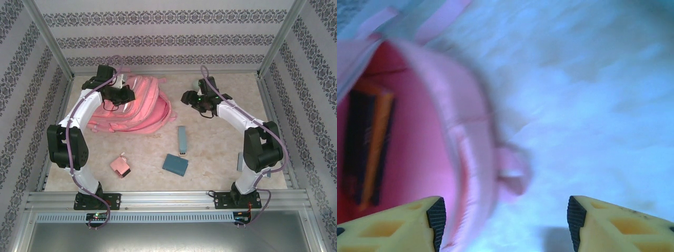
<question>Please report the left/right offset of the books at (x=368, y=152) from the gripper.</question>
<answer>0.205 m to the left</answer>
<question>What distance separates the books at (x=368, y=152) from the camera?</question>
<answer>roughly 0.308 m</answer>
